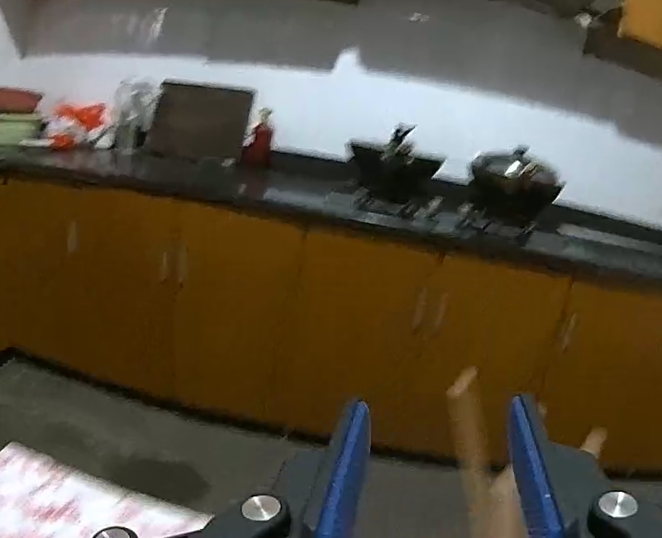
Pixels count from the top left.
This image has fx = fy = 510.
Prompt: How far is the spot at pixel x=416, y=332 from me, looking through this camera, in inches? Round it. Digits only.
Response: 57

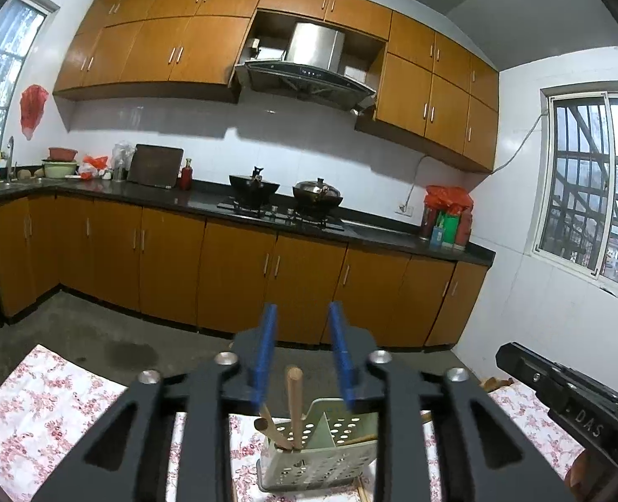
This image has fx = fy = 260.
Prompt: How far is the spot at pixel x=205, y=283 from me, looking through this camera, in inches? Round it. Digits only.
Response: 53

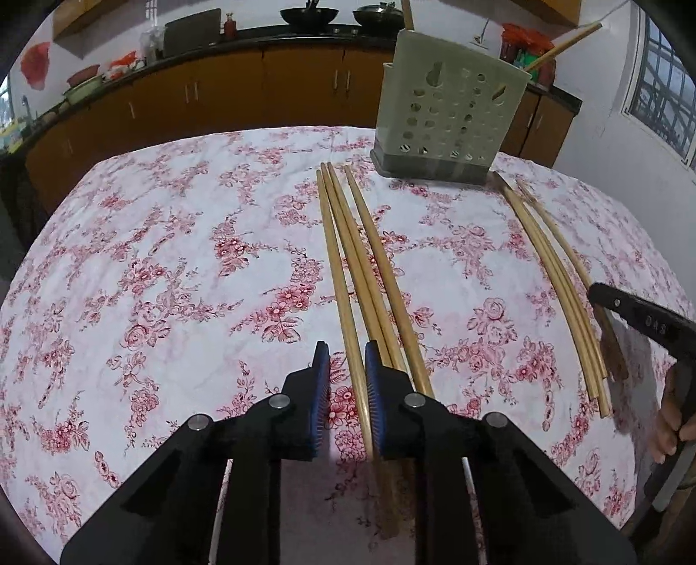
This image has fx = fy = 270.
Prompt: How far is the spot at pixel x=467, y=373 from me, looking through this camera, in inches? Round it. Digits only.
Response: 5

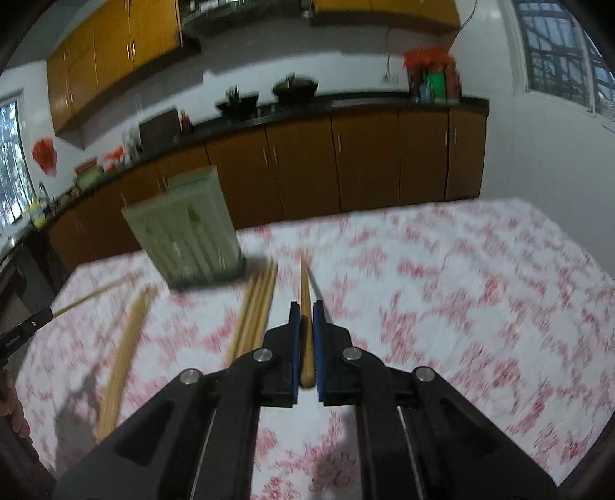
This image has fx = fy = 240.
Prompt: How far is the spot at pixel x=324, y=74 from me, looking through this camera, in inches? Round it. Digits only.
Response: 58

